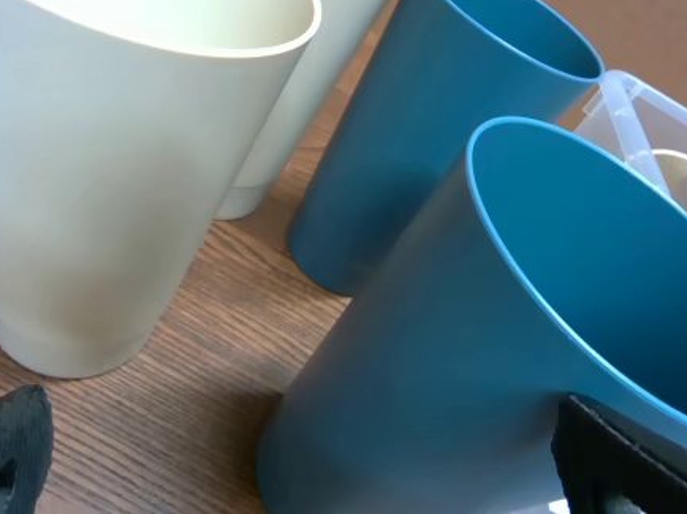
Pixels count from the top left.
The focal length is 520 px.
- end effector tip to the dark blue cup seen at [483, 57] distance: 0.151 m
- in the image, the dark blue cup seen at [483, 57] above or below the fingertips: above
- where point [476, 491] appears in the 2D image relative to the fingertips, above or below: below
